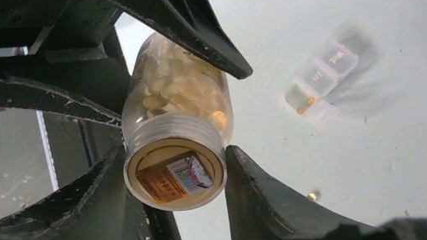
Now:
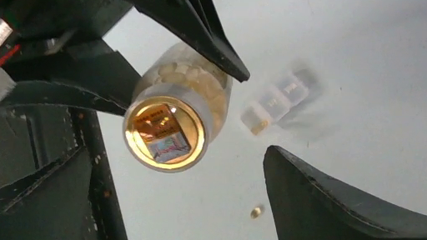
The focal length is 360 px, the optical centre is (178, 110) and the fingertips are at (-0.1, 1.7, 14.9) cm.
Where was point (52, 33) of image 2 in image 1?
[14, 31]
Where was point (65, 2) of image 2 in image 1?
out of view
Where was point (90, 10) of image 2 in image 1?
[51, 3]
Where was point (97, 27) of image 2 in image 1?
[79, 28]
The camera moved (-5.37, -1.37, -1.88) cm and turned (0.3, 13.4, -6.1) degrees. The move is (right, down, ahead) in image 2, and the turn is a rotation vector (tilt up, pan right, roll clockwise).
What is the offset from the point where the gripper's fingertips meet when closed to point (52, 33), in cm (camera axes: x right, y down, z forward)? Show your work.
Match in image 1: (14, 31)
Lens distortion: small
Corrected for the turn = (14, 31) rotated by (-0.3, -13.4, 6.1) degrees = (-90, -3)
Shift in x = -90 − 52 = -142 px
Pixels from centre = -90 − 178 = -268 px
Depth = (focal length × move right − pixels from centre × move ahead) / shift = (360 × (-5.37) − (-268) × (-1.88)) / (-142) = (-1933.2 − 503.84) / (-142) = -2437.04 / (-142) = 17.2 cm
Right of the camera = (x − centre x) × depth / focal length = (52 − 178) × 17.2 / 360 = -6.0 cm
Down from the camera = (y − centre y) × depth / focal length = (33 − 110) × 17.2 / 360 = -3.7 cm
Offset = (right, down, depth) − fingertips = (-6.0, -3.7, 17.2) − (-0.1, 1.7, 14.9) = (-5.9, -5.4, 2.3) cm
Would the fingertips close on that exact spot? no
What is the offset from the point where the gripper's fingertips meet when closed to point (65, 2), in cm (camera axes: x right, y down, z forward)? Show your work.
Match in image 1: out of view, so can't triangulate
Depth by eye ≈ 15.3 cm
Right of the camera = (x − centre x) × depth / focal length = (65 − 178) × 15.3 / 360 = -4.8 cm
Down from the camera = (y − centre y) × depth / focal length = (2 − 110) × 15.3 / 360 = -4.6 cm
Offset = (right, down, depth) − fingertips = (-4.8, -4.6, 15.3) − (-0.1, 1.7, 14.9) = (-4.7, -6.3, 0.4) cm
Would the fingertips close on that exact spot? no
